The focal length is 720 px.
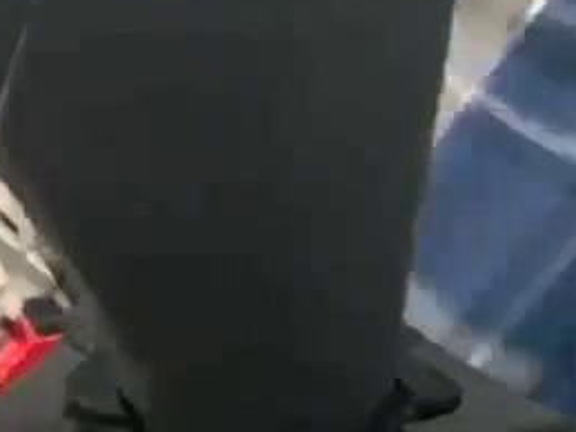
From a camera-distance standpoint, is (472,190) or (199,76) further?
(472,190)

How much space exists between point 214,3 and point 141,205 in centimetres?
1.8

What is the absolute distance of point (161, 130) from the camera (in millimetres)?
60

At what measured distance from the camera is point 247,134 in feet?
0.202

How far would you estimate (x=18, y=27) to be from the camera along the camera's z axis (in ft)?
0.194

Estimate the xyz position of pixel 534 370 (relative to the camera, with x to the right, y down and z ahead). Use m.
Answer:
(0.062, 0.039, 0.204)

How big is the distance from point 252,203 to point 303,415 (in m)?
0.019

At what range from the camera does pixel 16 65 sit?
5.9 cm

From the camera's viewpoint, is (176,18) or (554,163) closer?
(176,18)

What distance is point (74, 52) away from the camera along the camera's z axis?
0.196 ft

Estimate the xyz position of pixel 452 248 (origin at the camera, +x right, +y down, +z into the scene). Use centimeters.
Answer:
(4.2, 0.8, 20.2)

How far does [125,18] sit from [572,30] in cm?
16.7

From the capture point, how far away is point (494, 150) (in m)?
0.200

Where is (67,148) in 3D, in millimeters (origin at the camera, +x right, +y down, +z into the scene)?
(-19, -6, 60)

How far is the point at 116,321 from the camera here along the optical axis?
0.214ft

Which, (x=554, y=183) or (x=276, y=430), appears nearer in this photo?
(x=276, y=430)

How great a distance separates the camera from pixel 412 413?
0.065m

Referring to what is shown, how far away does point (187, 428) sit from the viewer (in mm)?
64

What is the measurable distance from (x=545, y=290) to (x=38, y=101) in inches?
6.58

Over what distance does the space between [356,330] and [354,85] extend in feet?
0.071

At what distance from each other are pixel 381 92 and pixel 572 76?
15.3 cm
